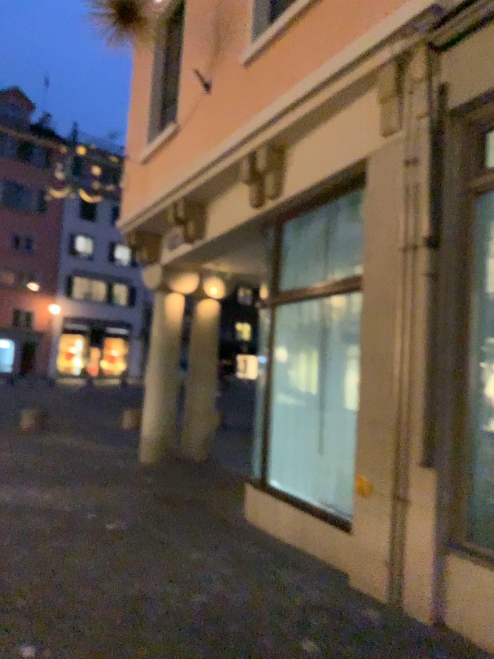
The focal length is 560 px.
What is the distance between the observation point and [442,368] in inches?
124

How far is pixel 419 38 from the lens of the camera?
332cm

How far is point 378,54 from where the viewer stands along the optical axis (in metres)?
3.65

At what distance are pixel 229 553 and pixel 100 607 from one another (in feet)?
4.03

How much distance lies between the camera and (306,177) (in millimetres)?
4578

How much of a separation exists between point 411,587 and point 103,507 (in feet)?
9.51

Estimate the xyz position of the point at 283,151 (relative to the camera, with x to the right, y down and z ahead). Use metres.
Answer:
(0.32, -1.49, 4.88)

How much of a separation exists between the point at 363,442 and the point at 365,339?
0.66m

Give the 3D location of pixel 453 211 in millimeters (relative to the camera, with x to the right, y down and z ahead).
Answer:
(1186, -638, 3193)

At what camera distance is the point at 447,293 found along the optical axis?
317 centimetres

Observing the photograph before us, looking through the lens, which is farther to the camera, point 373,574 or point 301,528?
point 301,528

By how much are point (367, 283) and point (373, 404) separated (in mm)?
784

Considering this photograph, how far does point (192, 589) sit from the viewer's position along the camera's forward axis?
3326 millimetres

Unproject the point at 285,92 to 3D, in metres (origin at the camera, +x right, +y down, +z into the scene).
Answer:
(0.32, -1.85, 4.48)

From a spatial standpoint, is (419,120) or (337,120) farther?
(337,120)

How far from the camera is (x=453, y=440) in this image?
317 cm

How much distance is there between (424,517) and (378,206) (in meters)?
1.94

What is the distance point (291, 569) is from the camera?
150 inches

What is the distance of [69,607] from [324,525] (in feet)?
5.97

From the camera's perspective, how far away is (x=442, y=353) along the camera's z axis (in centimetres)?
314
